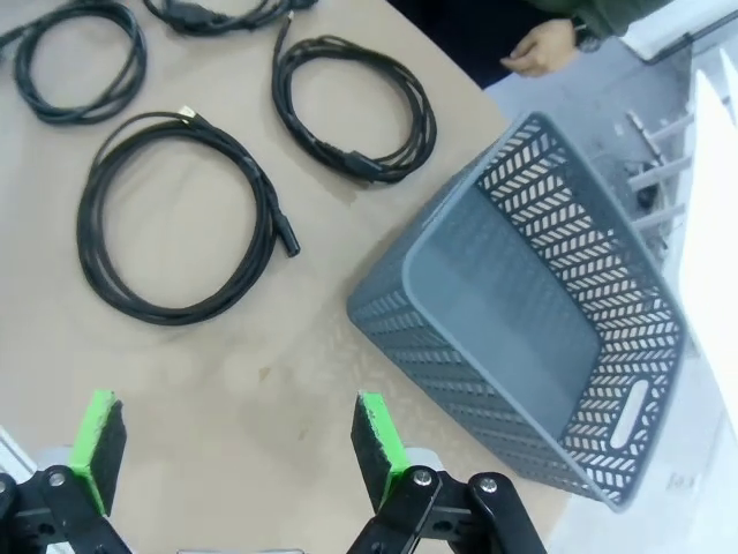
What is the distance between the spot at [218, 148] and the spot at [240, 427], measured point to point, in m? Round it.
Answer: Roughly 0.23 m in a straight line.
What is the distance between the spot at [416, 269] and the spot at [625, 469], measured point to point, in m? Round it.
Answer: Roughly 0.28 m in a straight line.
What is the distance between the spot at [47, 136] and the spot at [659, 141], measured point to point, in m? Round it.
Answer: Roughly 3.16 m in a straight line.
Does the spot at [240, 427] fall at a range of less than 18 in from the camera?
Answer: yep
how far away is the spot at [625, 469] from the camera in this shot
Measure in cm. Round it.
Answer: 32 cm from the camera.
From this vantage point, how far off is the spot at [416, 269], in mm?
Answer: Approximately 381 mm.
